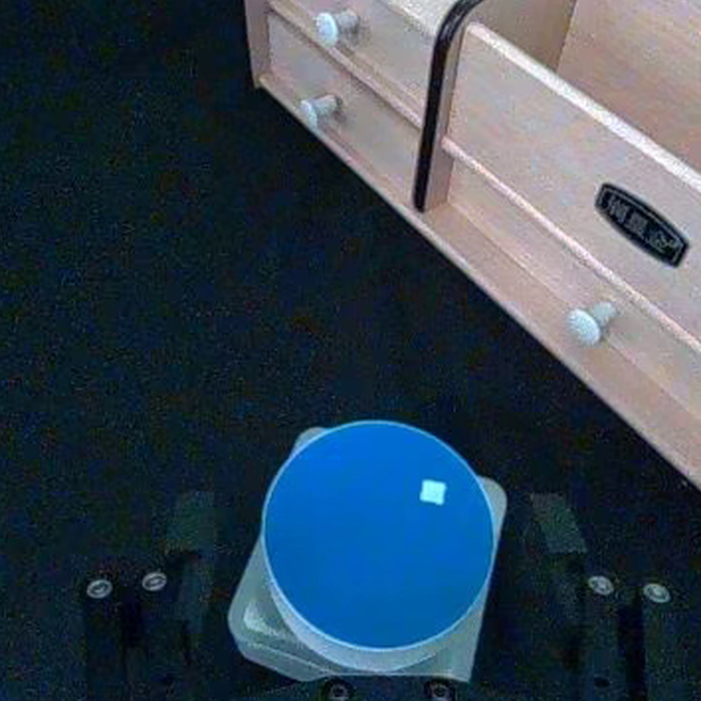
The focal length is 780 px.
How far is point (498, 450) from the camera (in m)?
0.25
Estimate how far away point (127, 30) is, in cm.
38.6
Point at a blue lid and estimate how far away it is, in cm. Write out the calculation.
Position in the image: (377, 531)
Endpoints: (264, 535), (492, 535)
Size in pixels = 492 - 264 = 228 px
Real size ≈ 5.2 cm
Distance from the camera = focal length · real size / size in pixels = 780 · 5.2 / 228 = 17.8 cm
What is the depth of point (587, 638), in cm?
12.6
